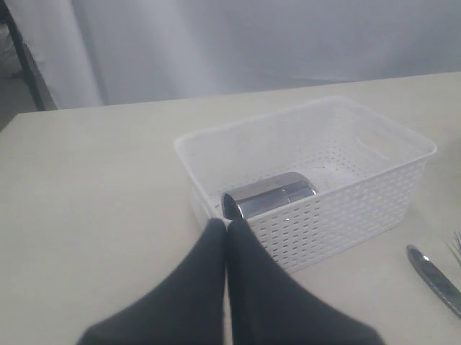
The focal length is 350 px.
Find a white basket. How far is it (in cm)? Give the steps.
Location: (364, 161)
Edges: (295, 107), (334, 253)
Size in pixels = sqrt((334 - 295)^2 + (253 - 107)^2) = 151 px
True size: about 16.8 cm
Depth = focal length * true size / size in pixels = 350 * 16.8 / 151 = 38.9 cm
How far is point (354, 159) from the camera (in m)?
0.43
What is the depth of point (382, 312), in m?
0.29
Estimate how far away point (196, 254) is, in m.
0.09
